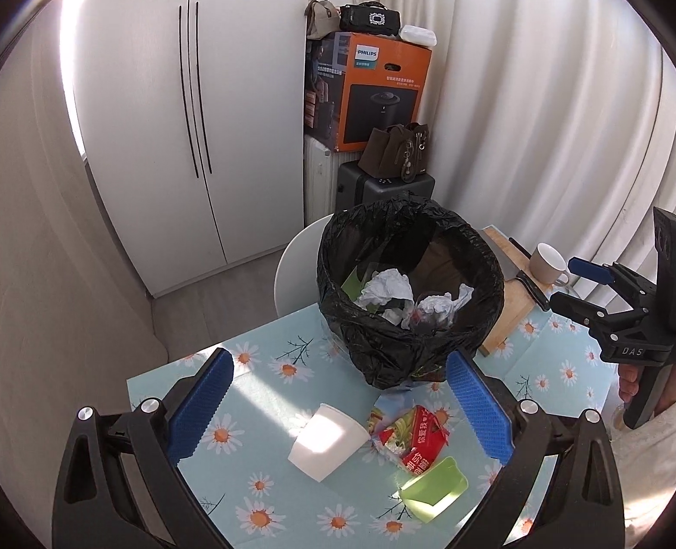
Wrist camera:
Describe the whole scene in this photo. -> A gripper with blue pads reaches over a table with a light blue, daisy-patterned cover, where a cup, a crumpled wrapper and a green container lie near a bin lined with a black bag. A cutting board, a knife and a mug are on the right, next to part of another gripper and someone's hand. Behind the table are a white wardrobe, pale curtains and a stack holding an orange and black box and some handbags.
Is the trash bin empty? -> No, there is trash in it.
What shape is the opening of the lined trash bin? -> The opening of the bin is round.
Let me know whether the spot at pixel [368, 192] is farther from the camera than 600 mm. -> Yes.
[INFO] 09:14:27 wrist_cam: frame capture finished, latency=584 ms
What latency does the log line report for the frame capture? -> The log line reports a latency of 584 ms.
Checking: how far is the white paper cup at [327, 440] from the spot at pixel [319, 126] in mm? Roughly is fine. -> Close to 1187 mm.
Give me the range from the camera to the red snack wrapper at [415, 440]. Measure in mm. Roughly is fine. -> The red snack wrapper at [415, 440] sits about 301 mm away.
